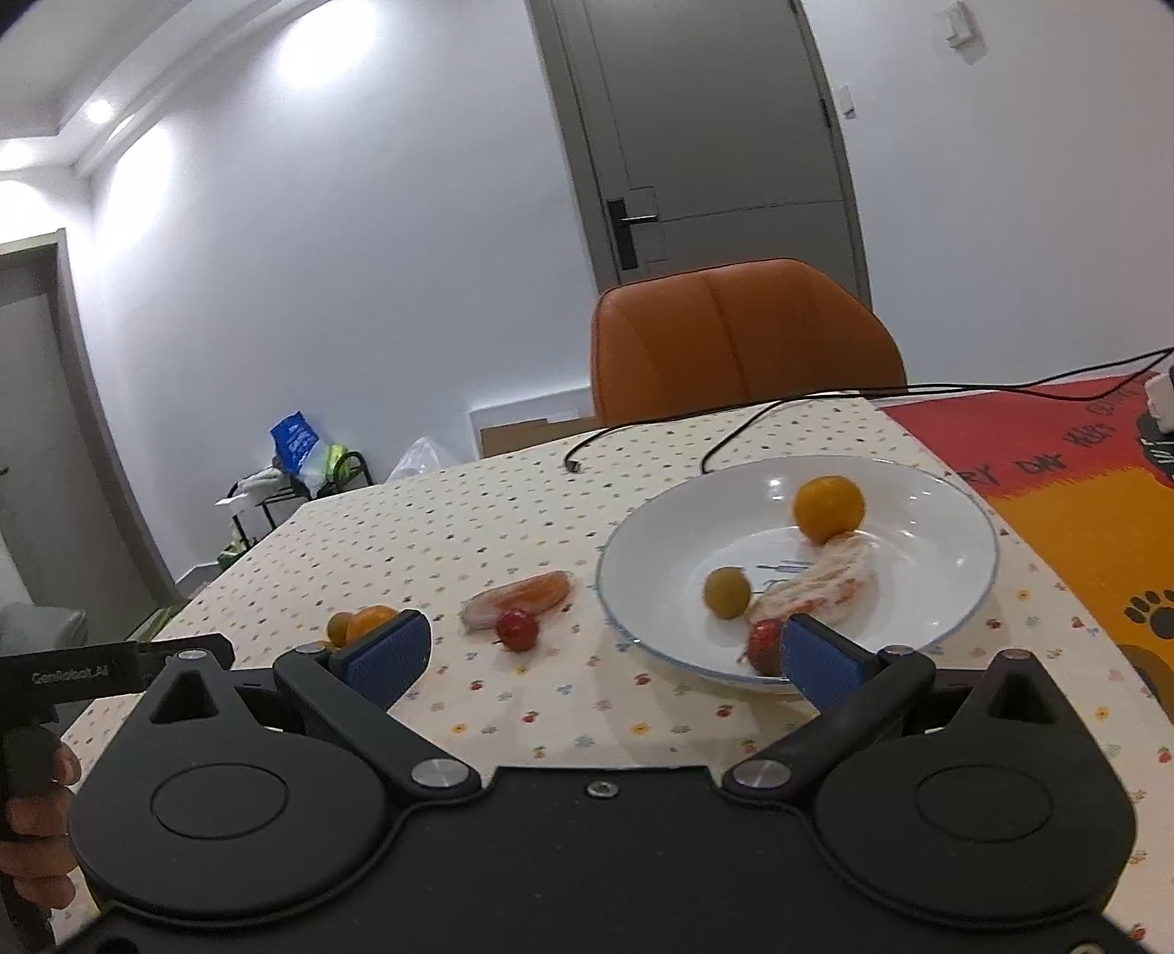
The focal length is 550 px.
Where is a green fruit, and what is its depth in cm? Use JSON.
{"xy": [727, 594], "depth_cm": 26.0}
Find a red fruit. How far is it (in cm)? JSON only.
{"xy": [515, 627], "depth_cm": 29.0}
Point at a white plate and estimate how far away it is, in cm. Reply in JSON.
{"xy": [935, 558], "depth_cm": 25.3}
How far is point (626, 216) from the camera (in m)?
1.589
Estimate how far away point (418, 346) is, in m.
1.803
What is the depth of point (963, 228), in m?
0.939
